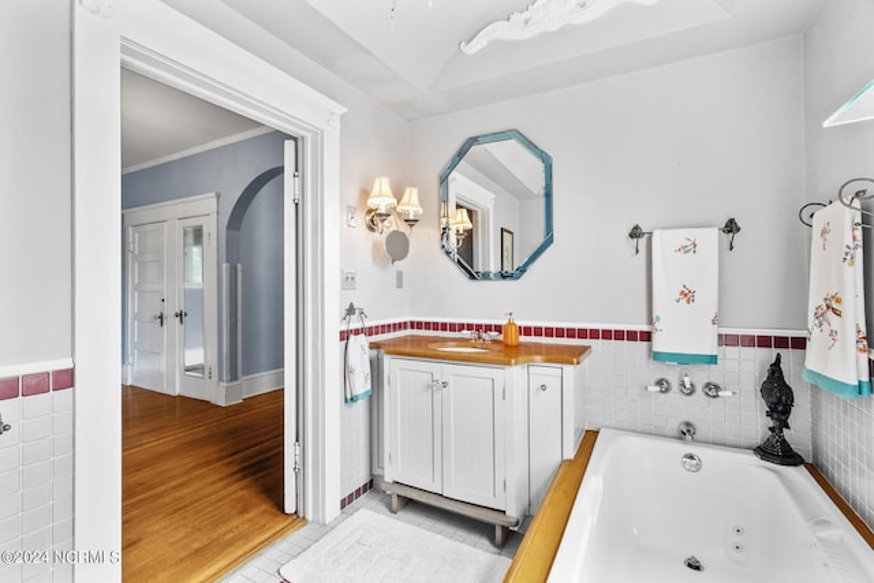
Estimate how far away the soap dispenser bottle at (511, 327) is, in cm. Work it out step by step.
Edge pixels: (511, 312), (511, 346)
Actual size ≈ 19.5 cm
Apparent size = 346 - 312 = 34 px
Focal length ≈ 430 px
Distance = focal length × actual size / apparent size = 430 × 19.5 / 34 = 246.6 cm
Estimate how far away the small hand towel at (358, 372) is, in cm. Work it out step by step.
Edge pixels: (358, 334), (358, 401)
Actual size ≈ 35.6 cm
Apparent size = 401 - 334 = 67 px
Distance = focal length × actual size / apparent size = 430 × 35.6 / 67 = 228.5 cm
